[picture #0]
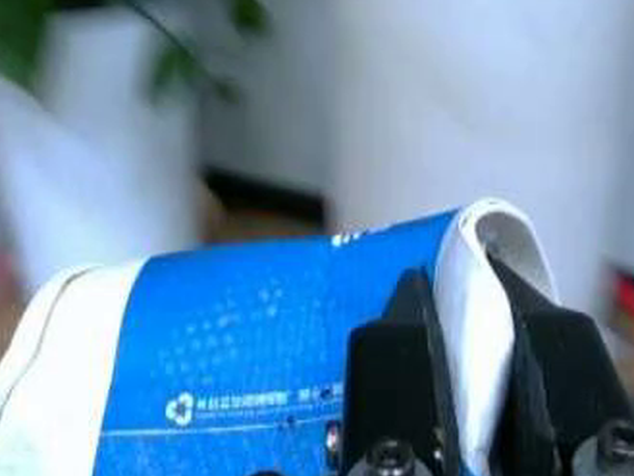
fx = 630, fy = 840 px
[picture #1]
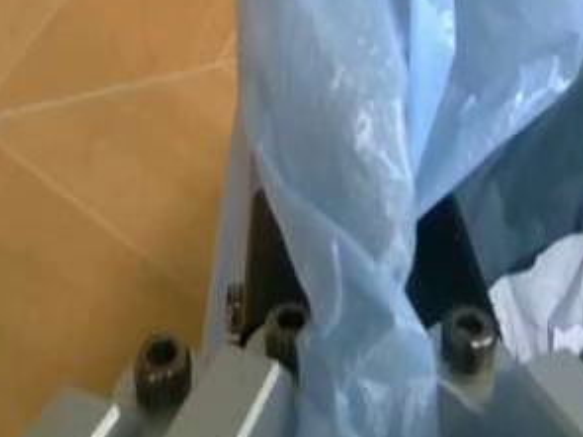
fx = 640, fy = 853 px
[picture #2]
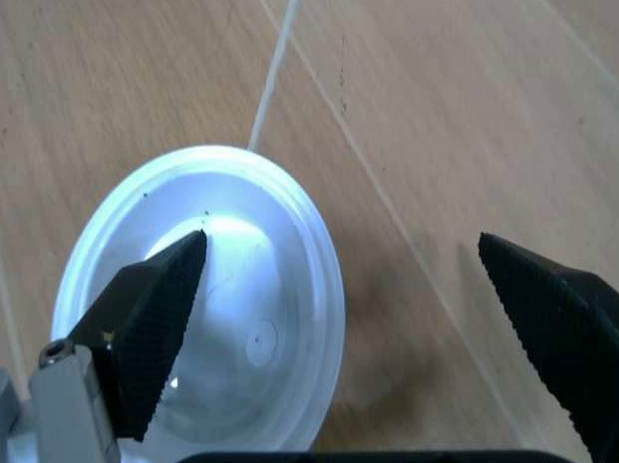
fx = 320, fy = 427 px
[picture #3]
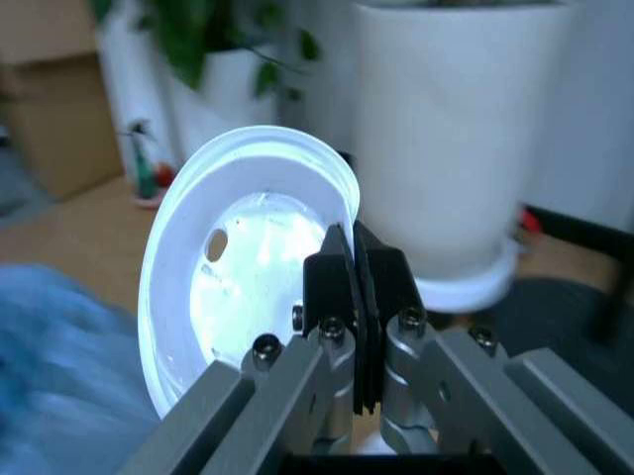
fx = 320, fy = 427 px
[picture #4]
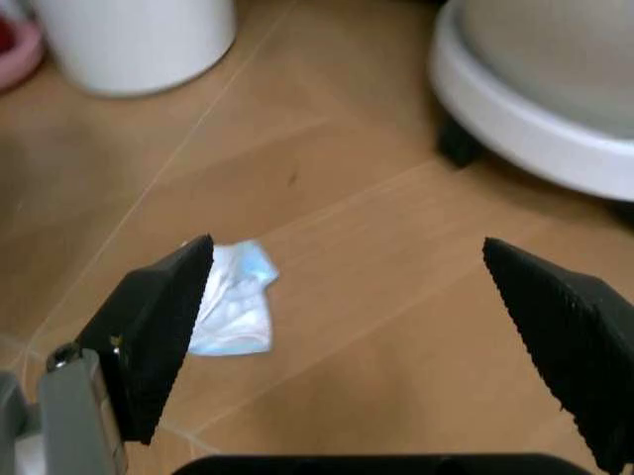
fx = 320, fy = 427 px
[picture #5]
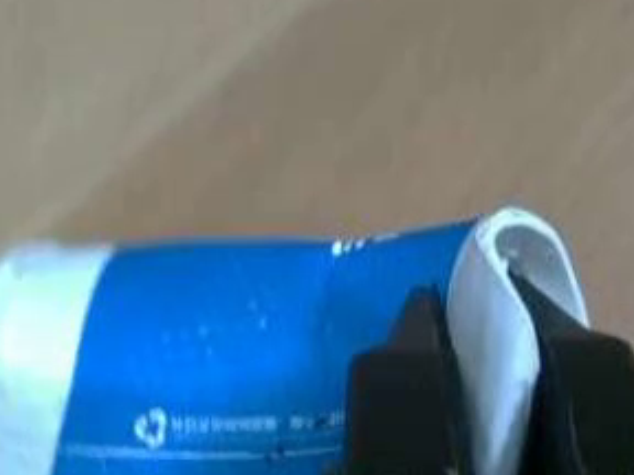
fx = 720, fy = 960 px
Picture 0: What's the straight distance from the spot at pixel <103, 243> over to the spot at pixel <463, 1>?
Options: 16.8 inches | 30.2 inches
30.2 inches
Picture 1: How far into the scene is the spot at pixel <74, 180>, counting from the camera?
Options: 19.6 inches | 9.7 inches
19.6 inches
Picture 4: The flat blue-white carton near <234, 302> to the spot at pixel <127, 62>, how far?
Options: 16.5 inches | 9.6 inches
16.5 inches
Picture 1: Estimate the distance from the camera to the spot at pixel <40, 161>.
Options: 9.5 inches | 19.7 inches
19.7 inches
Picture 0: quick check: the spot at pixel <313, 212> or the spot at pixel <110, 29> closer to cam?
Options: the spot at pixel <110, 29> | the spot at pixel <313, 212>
the spot at pixel <110, 29>
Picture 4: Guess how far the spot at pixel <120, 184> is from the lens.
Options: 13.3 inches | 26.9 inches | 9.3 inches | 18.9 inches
18.9 inches
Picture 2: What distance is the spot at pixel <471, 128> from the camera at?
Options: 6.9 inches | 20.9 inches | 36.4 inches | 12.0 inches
6.9 inches
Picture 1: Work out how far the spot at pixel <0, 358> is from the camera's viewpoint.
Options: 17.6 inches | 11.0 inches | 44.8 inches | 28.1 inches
17.6 inches
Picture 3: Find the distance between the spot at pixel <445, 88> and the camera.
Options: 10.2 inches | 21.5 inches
21.5 inches
